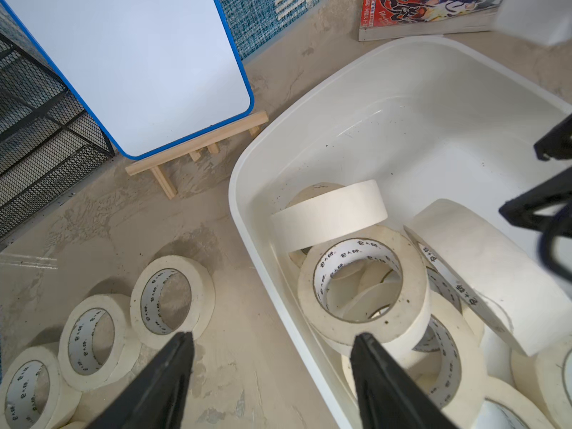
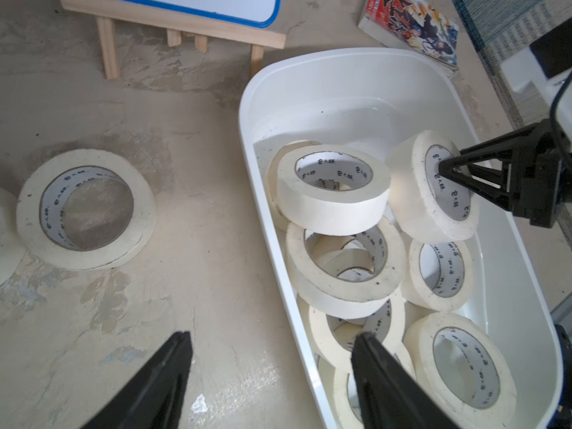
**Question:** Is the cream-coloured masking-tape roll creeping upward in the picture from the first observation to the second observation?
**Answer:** yes

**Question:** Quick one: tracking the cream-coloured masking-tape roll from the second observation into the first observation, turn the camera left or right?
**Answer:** left

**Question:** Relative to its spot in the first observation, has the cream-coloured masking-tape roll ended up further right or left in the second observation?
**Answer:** right

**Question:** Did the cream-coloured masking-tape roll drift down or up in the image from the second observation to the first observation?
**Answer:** down

